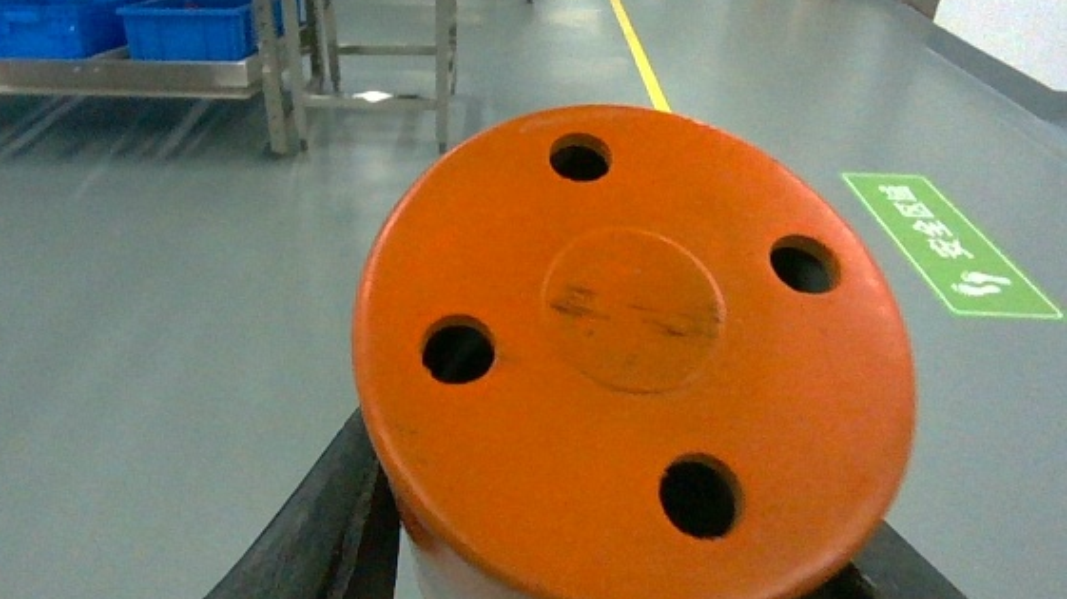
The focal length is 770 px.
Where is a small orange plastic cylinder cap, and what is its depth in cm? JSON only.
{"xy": [634, 350], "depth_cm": 6.3}
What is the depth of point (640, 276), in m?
0.064
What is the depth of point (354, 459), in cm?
7.3
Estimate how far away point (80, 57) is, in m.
2.152
